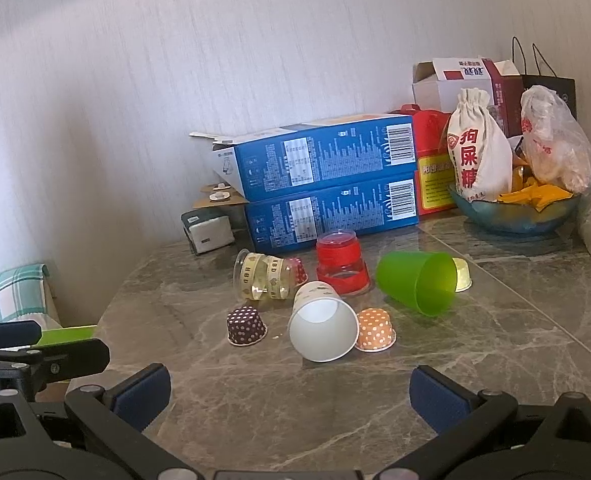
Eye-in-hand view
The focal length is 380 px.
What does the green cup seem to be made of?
It seems to be made of translucent plastic.
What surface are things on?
A grey-brown, marble-look tabletop
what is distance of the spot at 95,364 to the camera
17 centimeters
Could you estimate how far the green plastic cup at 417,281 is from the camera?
38 centimeters
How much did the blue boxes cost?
The photo doesn't show their price, so I can't tell.
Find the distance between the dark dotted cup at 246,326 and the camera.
43 centimeters
